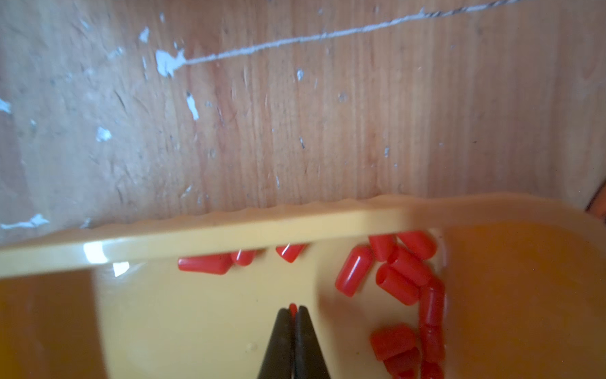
As far as I can tell, the surface at (59, 186) is 10.3 centimeters from the camera.
Seen from the camera, the surface at (470, 17) lies at a depth of 11.6 centimeters.
The depth of the surface at (113, 91) is 10.1 centimeters.
The 3D distance between the surface at (113, 91) and the surface at (365, 94) comes to 11.8 centimeters.
The surface at (442, 54) lies at roughly 11.7 centimeters from the camera.
From where the picture was taken, the surface at (443, 122) is about 12.2 centimeters away.
The surface at (365, 94) lies at roughly 11.5 centimeters from the camera.
